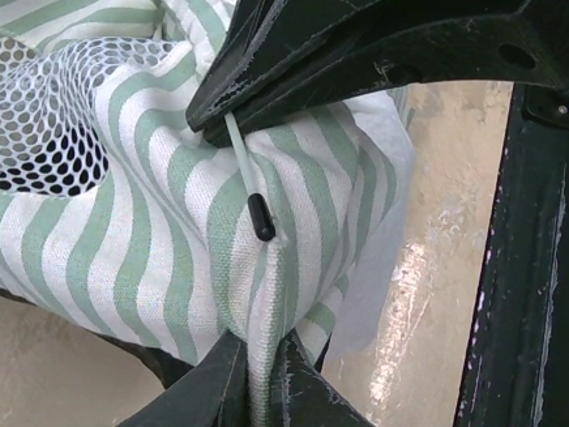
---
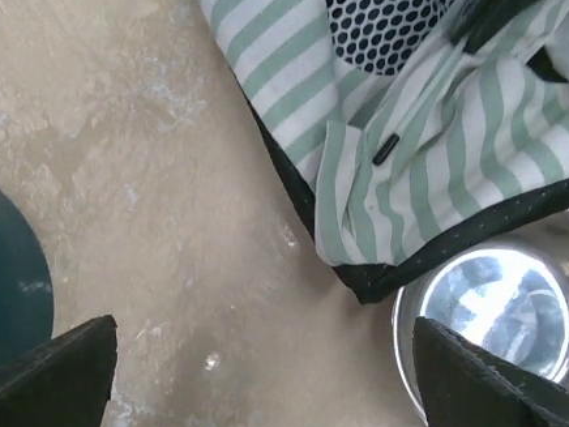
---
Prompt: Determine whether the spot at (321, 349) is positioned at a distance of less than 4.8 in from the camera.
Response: no

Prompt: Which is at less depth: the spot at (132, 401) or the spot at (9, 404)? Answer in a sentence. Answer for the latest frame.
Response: The spot at (9, 404) sits closer.

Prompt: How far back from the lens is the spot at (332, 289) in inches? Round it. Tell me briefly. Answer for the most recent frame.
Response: Roughly 10 in.

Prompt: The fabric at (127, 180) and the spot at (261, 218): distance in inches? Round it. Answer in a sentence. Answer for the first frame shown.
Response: It's about 3 in.

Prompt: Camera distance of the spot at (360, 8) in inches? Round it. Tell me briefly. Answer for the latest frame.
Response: About 10 in.

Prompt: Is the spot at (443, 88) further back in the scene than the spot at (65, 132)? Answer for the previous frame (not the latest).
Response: yes

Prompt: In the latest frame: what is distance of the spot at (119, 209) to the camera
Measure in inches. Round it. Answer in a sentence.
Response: It's roughly 10 in from the lens.

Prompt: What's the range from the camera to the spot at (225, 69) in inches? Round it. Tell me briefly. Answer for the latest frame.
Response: Maybe 10 in.

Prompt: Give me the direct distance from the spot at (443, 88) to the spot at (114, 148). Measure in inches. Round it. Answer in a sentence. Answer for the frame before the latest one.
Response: That's roughly 17 in.

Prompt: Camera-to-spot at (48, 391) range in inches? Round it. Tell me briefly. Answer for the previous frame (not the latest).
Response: Estimated at 14 in.

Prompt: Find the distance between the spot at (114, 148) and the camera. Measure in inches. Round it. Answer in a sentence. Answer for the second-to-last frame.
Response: The spot at (114, 148) sits about 6 in away.

